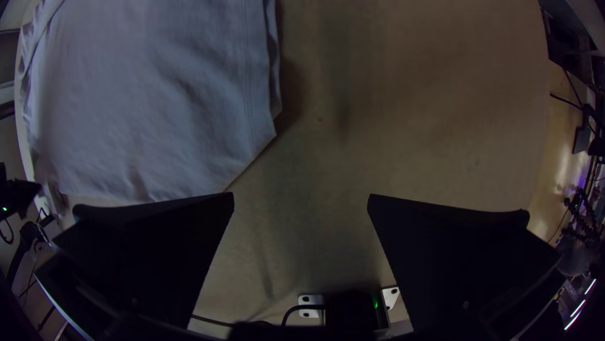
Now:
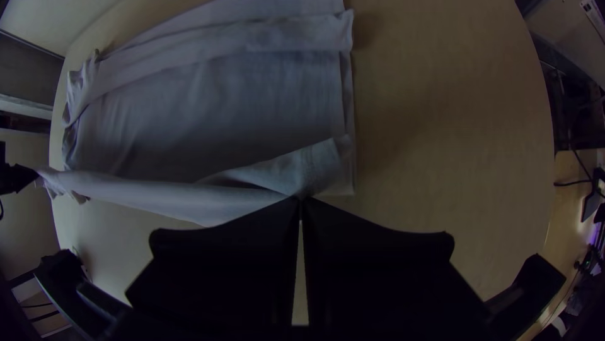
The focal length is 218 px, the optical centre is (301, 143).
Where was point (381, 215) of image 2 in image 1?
[312, 24]
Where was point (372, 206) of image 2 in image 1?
[298, 14]
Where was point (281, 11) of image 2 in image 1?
out of view
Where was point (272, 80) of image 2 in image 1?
out of view
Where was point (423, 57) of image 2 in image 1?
out of view
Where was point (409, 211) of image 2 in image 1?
[353, 21]
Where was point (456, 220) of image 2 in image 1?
[429, 46]
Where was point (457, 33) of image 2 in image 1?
out of view
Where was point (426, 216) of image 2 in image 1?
[380, 30]
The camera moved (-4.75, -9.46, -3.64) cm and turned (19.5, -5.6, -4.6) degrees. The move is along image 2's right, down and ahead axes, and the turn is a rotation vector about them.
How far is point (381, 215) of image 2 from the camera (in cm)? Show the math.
In image 1: (312, 24)
Lens distortion: too large to triangulate
Depth ≈ 17.9 cm
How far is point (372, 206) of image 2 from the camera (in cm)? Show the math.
In image 1: (298, 14)
Lens distortion: too large to triangulate
Depth ≈ 18.1 cm
